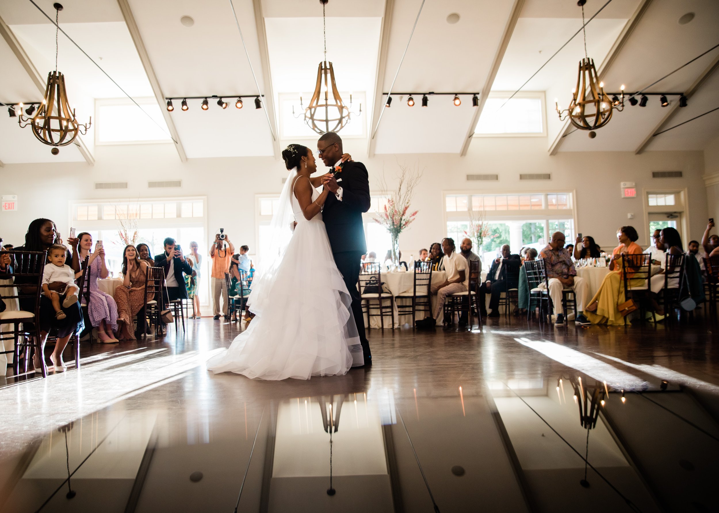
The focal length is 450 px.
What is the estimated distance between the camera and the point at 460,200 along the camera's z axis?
1180cm

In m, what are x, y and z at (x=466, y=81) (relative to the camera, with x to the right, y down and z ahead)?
(2.35, -3.84, 9.94)

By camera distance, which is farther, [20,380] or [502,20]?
[502,20]

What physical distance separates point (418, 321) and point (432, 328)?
0.77 feet

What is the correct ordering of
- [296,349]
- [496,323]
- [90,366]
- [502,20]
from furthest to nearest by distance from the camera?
[502,20]
[496,323]
[90,366]
[296,349]

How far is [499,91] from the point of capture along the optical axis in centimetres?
1180

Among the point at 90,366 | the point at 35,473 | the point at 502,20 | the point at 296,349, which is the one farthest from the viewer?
the point at 502,20

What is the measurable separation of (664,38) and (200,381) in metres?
10.8

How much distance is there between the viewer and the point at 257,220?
11.4 m

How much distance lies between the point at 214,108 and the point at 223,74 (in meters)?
0.91

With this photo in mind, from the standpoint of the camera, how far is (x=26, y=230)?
11359 mm

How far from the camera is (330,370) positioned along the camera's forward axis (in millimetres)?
2926

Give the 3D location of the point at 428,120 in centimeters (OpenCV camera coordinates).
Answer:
(164, -325, 1080)

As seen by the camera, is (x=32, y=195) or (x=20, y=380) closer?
(x=20, y=380)

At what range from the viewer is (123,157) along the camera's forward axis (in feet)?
37.4

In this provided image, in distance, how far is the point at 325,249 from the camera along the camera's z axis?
10.4 feet

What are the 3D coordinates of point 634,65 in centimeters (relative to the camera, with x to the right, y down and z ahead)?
(588, -409, 968)

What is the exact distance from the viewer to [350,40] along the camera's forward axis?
951 cm

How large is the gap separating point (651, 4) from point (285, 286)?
959 cm

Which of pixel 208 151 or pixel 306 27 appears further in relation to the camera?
pixel 208 151

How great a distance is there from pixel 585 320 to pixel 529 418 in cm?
469

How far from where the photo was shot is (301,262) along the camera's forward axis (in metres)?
3.12

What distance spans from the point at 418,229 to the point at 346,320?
8.63 metres
